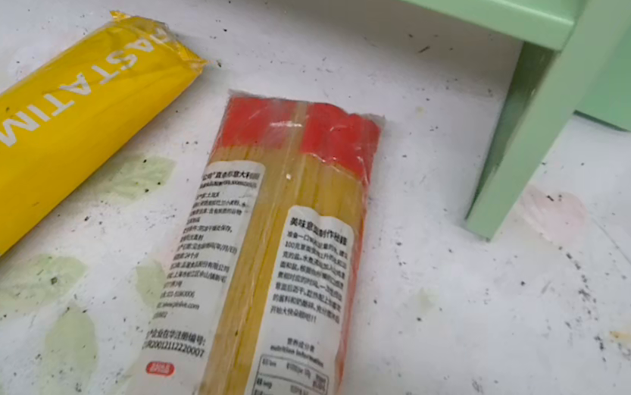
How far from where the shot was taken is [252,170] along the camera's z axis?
24.2cm

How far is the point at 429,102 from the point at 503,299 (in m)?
0.117

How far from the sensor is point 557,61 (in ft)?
0.570

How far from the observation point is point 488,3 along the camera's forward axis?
16.9cm

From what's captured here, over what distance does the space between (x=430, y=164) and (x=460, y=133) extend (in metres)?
0.029

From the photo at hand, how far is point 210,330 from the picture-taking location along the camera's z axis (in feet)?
0.658

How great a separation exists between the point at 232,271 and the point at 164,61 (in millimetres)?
126

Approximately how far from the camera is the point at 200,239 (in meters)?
0.225

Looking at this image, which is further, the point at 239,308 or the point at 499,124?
the point at 499,124

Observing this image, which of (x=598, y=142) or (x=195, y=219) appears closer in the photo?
(x=195, y=219)

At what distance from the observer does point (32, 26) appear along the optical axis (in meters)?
0.324

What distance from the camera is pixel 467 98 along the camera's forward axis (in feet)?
1.051

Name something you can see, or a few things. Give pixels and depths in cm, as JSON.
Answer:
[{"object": "red bag", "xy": [267, 297], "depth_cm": 21.0}]

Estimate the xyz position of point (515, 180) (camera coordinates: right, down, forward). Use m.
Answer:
(0.080, -0.007, 0.220)

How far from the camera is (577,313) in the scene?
0.255m

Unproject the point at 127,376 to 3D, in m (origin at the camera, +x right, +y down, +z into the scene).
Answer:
(-0.083, 0.072, 0.219)

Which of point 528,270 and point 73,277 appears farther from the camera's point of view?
point 528,270

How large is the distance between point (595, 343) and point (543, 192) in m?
0.075
